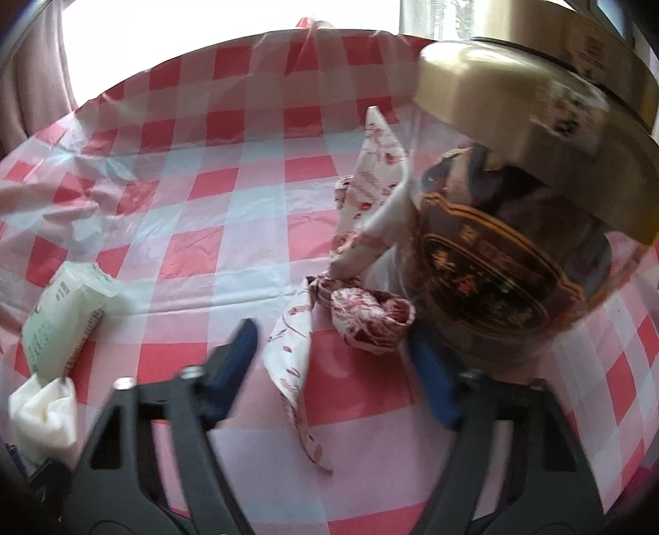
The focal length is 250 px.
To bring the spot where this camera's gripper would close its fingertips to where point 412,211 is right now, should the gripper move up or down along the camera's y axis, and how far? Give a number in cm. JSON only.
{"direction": "up", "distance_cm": 5.6}

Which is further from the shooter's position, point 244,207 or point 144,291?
point 244,207

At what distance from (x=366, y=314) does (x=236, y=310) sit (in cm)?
9.0

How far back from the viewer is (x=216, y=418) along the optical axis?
6.2cm

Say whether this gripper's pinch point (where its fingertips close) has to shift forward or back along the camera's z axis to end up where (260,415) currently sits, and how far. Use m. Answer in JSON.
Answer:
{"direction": "back", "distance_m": 0.019}

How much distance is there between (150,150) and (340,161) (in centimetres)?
27.9

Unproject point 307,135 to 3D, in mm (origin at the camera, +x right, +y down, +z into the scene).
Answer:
(-36, -170, 326)

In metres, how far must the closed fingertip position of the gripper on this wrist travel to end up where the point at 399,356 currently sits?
0.041

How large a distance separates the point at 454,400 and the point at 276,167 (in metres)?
0.276

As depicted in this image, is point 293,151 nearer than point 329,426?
No

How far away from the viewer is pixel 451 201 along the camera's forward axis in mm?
79

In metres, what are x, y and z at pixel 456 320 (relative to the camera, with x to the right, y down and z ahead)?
(0.055, 0.028, 0.100)

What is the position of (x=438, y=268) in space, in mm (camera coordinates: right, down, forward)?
(43, 4, 97)

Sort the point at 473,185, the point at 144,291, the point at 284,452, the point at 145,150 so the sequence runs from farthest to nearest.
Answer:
the point at 145,150
the point at 144,291
the point at 284,452
the point at 473,185

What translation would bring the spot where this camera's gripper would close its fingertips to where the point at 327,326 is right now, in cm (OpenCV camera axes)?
(-0.4, 0.4, 1.6)

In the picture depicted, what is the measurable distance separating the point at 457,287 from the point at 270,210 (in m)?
0.175

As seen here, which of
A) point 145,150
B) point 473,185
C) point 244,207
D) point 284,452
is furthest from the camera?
point 145,150

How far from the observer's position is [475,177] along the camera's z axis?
0.068 meters

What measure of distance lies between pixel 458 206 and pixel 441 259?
2.4cm

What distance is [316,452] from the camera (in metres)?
0.097

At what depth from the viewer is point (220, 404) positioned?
0.067m

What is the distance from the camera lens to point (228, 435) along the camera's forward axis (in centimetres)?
10.1

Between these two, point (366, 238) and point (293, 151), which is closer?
point (366, 238)

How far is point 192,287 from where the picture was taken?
165 millimetres

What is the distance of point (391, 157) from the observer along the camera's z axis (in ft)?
0.382

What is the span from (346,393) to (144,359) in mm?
132

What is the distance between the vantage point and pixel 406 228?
0.108m
